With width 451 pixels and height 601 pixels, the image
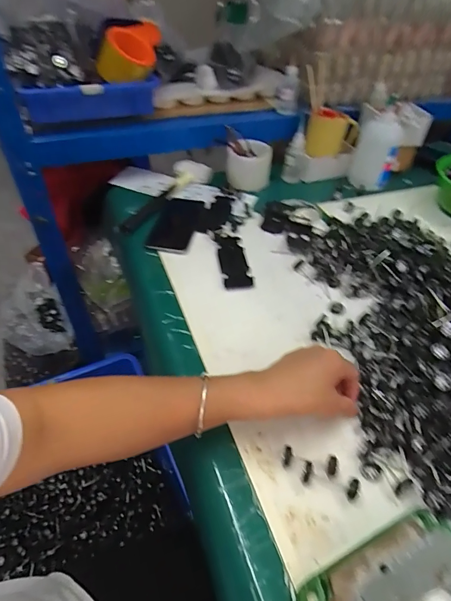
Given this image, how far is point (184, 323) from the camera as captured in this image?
500mm

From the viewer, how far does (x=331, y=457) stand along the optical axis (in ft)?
1.198

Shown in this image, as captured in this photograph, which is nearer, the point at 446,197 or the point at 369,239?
the point at 369,239

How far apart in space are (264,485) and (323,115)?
0.731 m

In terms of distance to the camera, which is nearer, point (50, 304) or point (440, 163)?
point (440, 163)

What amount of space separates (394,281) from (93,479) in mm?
830

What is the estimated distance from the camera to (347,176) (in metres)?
0.814

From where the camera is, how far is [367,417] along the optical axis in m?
0.397

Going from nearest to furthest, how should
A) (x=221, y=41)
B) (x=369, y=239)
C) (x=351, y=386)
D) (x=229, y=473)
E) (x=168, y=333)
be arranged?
(x=229, y=473) < (x=351, y=386) < (x=168, y=333) < (x=369, y=239) < (x=221, y=41)

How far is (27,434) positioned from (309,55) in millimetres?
826

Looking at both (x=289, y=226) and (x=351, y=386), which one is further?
(x=289, y=226)

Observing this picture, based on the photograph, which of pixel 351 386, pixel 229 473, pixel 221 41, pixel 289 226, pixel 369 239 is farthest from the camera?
pixel 221 41

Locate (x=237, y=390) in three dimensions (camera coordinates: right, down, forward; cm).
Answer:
(1.2, 8.7, 35.0)

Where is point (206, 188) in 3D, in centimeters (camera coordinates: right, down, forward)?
(-4.0, -23.2, 75.2)

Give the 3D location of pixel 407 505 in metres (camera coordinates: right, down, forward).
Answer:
(0.174, 0.195, 0.346)

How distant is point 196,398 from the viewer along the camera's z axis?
0.337 m

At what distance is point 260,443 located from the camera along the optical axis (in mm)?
386

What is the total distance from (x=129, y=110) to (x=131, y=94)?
0.120 feet

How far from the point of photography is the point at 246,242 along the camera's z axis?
2.049 feet

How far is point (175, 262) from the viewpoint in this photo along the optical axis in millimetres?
594

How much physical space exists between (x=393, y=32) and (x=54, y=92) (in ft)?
2.319

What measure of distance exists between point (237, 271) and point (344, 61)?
0.569 metres

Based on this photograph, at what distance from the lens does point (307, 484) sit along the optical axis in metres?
0.357
